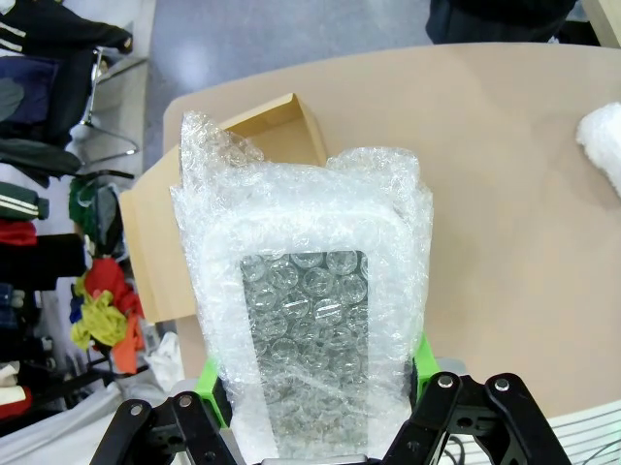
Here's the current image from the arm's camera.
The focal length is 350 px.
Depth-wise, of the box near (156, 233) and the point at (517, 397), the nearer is the point at (517, 397).
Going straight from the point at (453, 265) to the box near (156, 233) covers 17.6 inches.
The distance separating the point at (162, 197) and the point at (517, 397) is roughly 20.4 inches.
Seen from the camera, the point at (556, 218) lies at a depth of 16.6 inches.
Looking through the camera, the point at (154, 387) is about 64.0 inches away.
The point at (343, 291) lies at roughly 4.2 inches from the camera.
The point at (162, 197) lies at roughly 19.7 inches from the camera.
